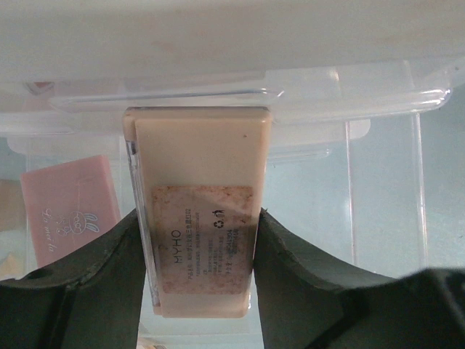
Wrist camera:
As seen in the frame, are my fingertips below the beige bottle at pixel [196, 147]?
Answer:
Yes.
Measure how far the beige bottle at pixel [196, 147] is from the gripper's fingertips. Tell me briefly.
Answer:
The beige bottle at pixel [196, 147] is located 5.1 cm from the end effector's fingertips.
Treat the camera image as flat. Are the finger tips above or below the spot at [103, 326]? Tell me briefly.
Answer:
The finger tips appear above the spot at [103, 326] in the camera image.
